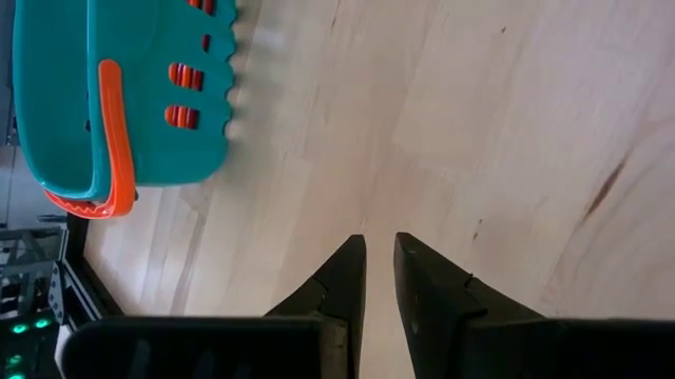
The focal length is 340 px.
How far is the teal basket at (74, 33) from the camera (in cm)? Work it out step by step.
Real size: about 16.7 cm
Edges: (15, 100), (226, 100)
Size in pixels = 226 - 15 = 211 px
Distance from the camera = focal length * real size / size in pixels = 340 * 16.7 / 211 = 26.9 cm
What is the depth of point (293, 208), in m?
0.23
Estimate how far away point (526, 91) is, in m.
0.15
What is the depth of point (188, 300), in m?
0.30
